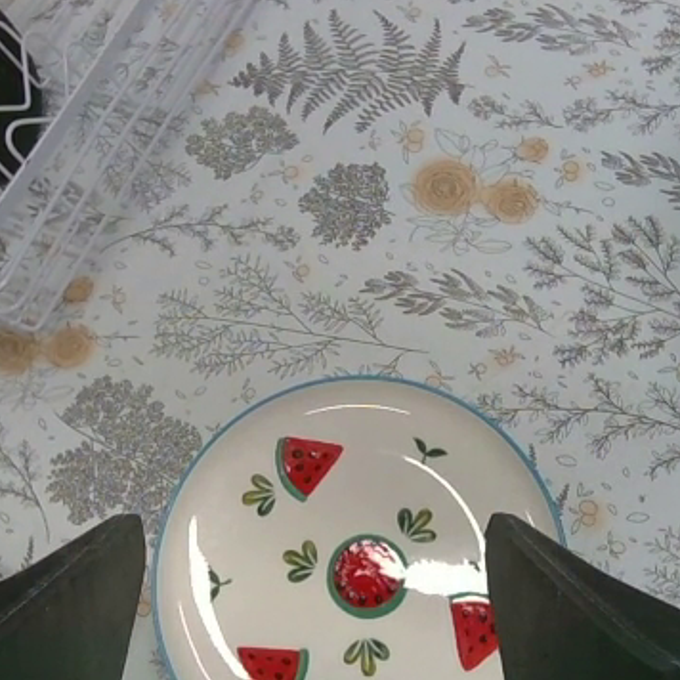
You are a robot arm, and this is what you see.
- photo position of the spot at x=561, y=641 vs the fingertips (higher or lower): lower
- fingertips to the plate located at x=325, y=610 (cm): 23.6
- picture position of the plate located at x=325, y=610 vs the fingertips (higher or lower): lower
